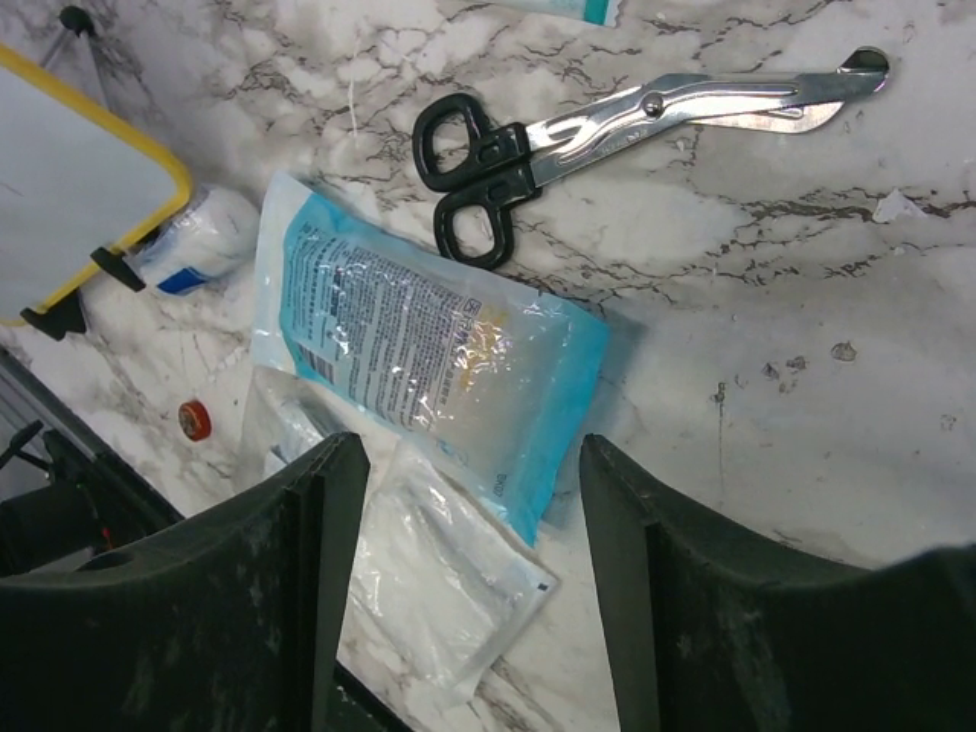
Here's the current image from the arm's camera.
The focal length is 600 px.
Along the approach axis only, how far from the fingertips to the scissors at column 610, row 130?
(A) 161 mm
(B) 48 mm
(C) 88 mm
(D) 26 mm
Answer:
C
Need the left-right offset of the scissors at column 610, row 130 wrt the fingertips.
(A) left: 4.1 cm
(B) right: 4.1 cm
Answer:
B
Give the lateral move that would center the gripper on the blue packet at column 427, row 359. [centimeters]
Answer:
Left: 1.8 cm.
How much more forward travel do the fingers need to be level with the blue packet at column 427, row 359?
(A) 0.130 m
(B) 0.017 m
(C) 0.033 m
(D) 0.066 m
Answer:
D
